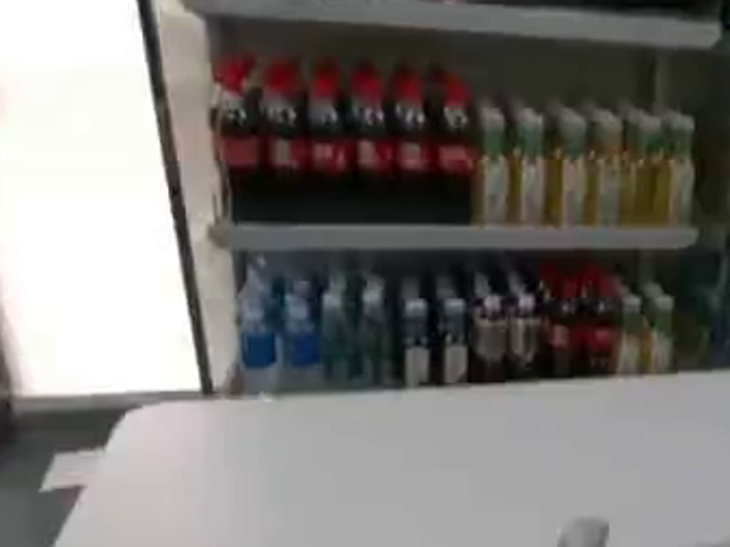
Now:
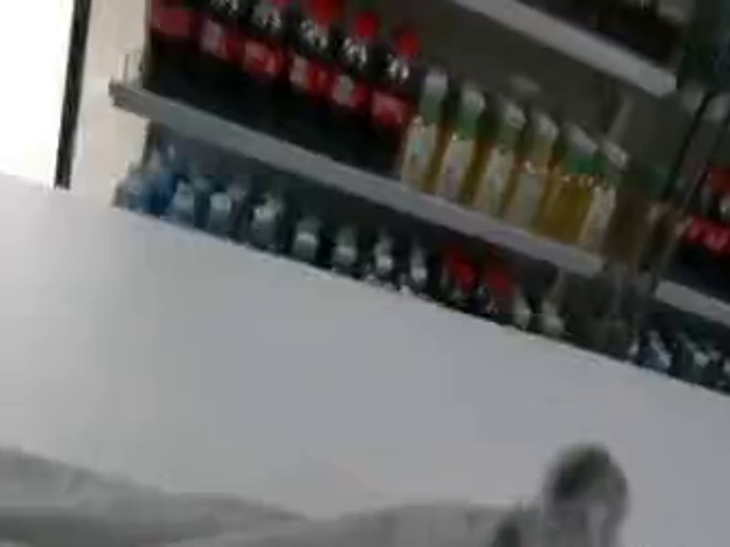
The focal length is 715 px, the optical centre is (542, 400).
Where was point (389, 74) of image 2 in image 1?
[449, 125]
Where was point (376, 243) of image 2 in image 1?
[476, 284]
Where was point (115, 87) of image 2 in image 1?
[211, 230]
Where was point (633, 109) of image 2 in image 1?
[669, 68]
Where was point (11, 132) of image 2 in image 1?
[109, 288]
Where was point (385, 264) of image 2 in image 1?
[492, 305]
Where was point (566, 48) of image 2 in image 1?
[605, 38]
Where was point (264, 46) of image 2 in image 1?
[329, 143]
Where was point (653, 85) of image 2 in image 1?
[697, 41]
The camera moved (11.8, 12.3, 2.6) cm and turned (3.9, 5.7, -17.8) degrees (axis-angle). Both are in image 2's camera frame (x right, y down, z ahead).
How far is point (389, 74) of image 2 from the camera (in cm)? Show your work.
Match in image 1: (449, 125)
Lens distortion: small
With the camera's turn undone = (449, 125) rotated by (-3.9, -5.7, 17.8) degrees = (461, 150)
Shift in y = 150 - 74 = 76 px
Pixels from centre = 150 - 400 = -250 px
Depth = (focal length * move down - pixels from centre * move ahead) / shift = (715 * 12.3 - (-250) * 2.6) / 76 = (8794.5 - (-650)) / 76 = 9444.5 / 76 = 124.3 cm
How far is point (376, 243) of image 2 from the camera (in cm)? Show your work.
Match in image 1: (476, 284)
Lens distortion: small
With the camera's turn undone = (476, 284) rotated by (-3.9, -5.7, 17.8) degrees = (437, 306)
Shift in y = 306 - 243 = 63 px
Pixels from centre = 306 - 400 = -94 px
Depth = (focal length * move down - pixels from centre * move ahead) / shift = (715 * 12.3 - (-94) * 2.6) / 63 = (8794.5 - (-244.4)) / 63 = 9038.9 / 63 = 143.5 cm
